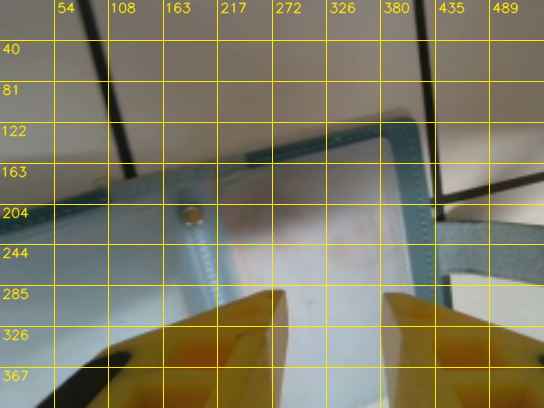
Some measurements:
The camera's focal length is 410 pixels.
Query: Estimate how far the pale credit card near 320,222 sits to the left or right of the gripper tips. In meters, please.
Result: Left: 0.004 meters
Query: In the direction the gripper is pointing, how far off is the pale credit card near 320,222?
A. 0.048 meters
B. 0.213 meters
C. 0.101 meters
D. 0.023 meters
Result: A
